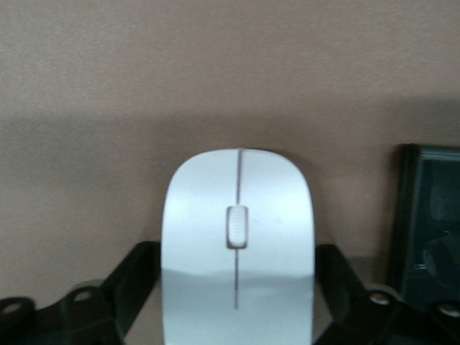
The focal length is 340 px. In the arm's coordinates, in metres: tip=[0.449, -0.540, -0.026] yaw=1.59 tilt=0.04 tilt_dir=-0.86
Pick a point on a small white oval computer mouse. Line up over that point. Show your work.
Small white oval computer mouse: at (236, 248)
Going straight down, the gripper lands at: (238, 269)
Error right in the picture ≈ 0.005 m
Error up in the picture ≈ 0.029 m
Picture right, in the arm's axes = (cos(yaw), sin(yaw)) = (cos(1.59), sin(1.59)) = (-0.019, 1.000)
Picture up, in the arm's axes = (-sin(yaw), cos(yaw)) = (-1.000, -0.019)
Move = error right · picture right + error up · picture up = 0.005 · (-0.019, 1.000) + 0.029 · (-1.000, -0.019) = (-0.029, 0.004) m
Goal = tip + move = (0.449, -0.540) + (-0.029, 0.004) = (0.420, -0.536) m
Length of the move = √((-0.029)² + 0.004²) = 0.029 m
Already lined up (within 0.02 m)? 0.029 ≥ 0.02, so no
